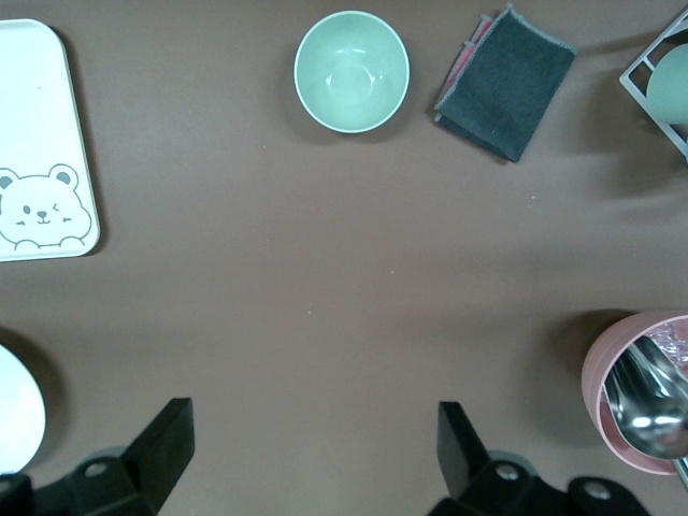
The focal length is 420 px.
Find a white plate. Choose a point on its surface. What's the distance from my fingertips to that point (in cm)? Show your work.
Where the fingertips would meet: at (319, 411), depth ≈ 16.4 cm
White plate: at (48, 219), depth ≈ 50.9 cm
Ahead = object depth - fingertip depth = 50.9 - 16.4 = 34.5 cm
Right of the fingertips ≈ -35.7 cm
Down from the fingertips ≈ -10.9 cm
Straight-line distance = sqrt(ahead^2 + right^2 + down^2) = sqrt(34.5^2 + (-35.7)^2 + (-10.9)^2) = 50.8 cm
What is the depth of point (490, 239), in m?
0.523
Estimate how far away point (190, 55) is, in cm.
47.6
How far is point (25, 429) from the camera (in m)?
0.548
